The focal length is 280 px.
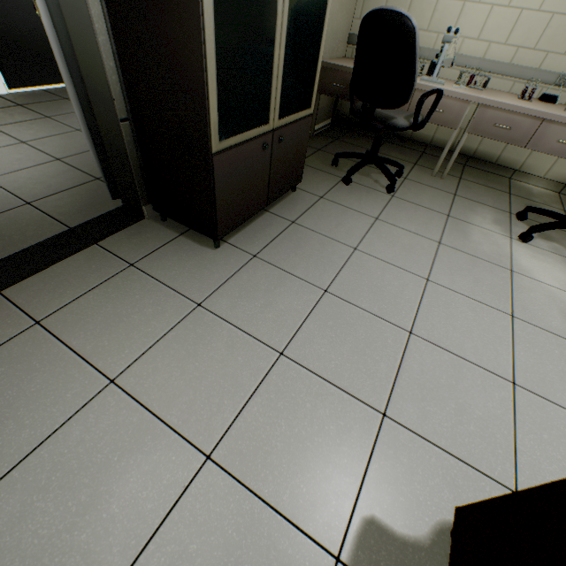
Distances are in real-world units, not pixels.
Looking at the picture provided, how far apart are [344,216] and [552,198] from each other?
8.26 feet

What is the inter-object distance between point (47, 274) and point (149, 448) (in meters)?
1.11

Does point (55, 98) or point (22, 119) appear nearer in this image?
point (22, 119)

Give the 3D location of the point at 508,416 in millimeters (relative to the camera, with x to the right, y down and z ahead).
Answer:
(984, 580, 1232)

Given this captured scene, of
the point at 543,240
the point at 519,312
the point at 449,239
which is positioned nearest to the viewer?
the point at 519,312

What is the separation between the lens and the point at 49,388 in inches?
43.1

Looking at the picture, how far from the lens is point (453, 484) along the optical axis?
3.36ft

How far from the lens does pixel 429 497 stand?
3.24 ft

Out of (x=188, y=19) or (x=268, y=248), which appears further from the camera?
(x=268, y=248)

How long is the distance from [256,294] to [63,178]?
1.88m

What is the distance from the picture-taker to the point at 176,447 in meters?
1.01

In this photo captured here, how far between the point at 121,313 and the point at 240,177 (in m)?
0.96

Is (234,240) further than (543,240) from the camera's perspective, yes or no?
No

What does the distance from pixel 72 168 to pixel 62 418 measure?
2115mm

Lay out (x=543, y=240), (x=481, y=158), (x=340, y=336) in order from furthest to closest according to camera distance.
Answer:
(x=481, y=158), (x=543, y=240), (x=340, y=336)

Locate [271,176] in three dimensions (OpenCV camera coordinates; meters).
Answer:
(-0.08, -0.72, 1.92)

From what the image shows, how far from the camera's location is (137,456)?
3.19 ft

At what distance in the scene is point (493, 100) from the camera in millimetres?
2443

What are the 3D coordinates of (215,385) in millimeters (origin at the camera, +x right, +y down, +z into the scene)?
(-282, 426, 1180)

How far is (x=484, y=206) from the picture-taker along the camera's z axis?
2.68 metres

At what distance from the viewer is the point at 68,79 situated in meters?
1.76

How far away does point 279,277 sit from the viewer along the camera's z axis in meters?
1.68

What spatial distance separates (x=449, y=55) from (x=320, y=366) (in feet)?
11.7
